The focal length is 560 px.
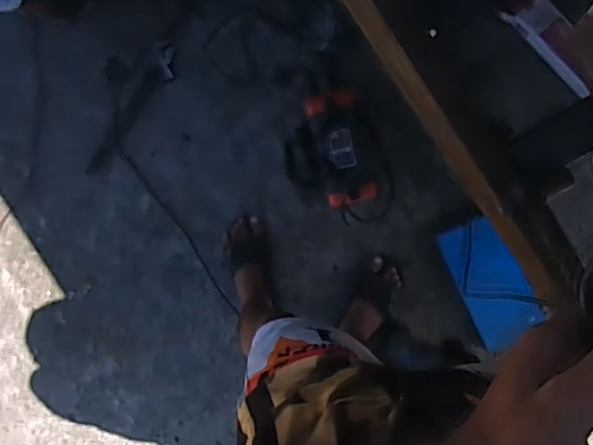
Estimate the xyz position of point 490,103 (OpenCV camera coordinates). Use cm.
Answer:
(45.5, -27.8, 131.4)

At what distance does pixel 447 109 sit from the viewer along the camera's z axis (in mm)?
1317

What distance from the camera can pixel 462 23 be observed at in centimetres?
129.5

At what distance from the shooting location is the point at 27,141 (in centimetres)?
138.7

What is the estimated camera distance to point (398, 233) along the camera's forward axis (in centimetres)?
133.1

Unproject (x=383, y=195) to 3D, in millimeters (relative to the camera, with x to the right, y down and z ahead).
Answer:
(201, -62, 1300)

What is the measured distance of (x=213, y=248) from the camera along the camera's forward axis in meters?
1.358

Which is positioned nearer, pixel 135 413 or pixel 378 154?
pixel 378 154

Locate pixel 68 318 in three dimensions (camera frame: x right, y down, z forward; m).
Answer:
(-0.576, 0.242, 1.421)

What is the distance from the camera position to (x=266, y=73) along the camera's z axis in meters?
1.338

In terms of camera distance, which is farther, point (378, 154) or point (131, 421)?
point (131, 421)

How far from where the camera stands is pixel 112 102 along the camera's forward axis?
134.3cm

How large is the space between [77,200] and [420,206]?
2.701ft

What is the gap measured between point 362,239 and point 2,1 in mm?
888

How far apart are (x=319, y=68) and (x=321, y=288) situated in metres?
0.507

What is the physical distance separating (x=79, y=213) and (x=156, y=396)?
0.493 metres

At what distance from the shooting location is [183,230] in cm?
134.3

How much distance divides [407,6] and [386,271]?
613 millimetres

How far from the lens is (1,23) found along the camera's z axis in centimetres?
129.5

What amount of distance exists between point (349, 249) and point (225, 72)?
50.4 centimetres
